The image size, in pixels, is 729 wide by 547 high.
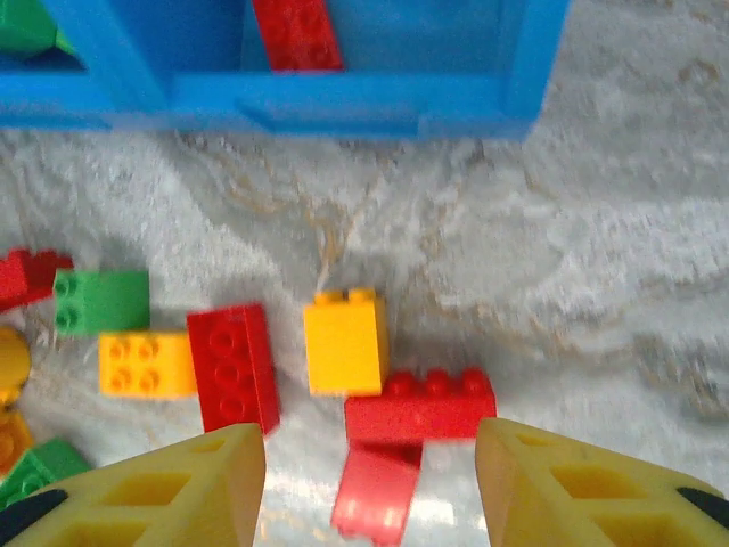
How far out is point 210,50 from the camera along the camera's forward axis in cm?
19.5

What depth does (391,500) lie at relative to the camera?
7.40 inches

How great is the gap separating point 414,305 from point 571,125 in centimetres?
10.9

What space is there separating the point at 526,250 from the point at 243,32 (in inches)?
6.98

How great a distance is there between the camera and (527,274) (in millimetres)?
206

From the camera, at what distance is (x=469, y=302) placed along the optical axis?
0.692 ft

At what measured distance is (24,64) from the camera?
0.22 metres

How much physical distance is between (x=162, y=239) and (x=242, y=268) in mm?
49

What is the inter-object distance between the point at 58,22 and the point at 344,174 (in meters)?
0.12

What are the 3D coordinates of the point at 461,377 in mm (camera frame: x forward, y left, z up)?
(203, -44, -47)

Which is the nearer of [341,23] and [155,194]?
[341,23]

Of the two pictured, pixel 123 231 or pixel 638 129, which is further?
pixel 123 231

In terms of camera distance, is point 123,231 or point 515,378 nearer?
point 515,378

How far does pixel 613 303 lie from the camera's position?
0.20 meters

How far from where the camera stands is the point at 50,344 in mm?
254

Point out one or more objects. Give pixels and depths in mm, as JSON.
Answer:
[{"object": "long red brick", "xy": [420, 405], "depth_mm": 185}, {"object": "yellow cube", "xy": [346, 341], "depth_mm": 190}]

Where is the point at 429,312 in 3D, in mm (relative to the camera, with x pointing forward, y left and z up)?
(214, -31, -19)

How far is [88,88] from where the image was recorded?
18.2cm
